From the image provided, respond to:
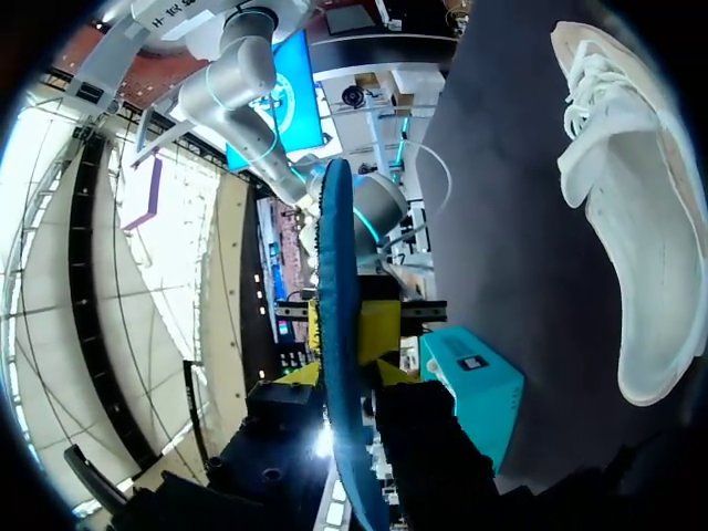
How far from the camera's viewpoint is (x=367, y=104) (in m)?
2.14

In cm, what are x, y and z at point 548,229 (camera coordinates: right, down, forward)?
(26.8, -5.7, 23.2)

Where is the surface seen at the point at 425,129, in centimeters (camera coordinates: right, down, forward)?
(104.1, -199.2, 274.9)

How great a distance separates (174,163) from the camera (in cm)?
346.0

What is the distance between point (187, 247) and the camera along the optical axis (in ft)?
13.85

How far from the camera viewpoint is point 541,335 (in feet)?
0.86

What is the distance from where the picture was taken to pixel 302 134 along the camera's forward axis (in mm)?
1207

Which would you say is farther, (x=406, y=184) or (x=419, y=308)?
(x=406, y=184)

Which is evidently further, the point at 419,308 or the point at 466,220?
the point at 466,220

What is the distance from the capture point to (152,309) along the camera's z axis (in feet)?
10.91

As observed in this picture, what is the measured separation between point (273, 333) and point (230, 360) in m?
1.79

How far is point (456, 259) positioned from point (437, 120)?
1.366 ft

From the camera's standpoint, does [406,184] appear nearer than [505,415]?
No

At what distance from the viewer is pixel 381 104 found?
87.87 inches

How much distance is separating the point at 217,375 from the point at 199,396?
2.455 ft

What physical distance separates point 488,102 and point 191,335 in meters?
5.79

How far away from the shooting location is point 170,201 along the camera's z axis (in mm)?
3624
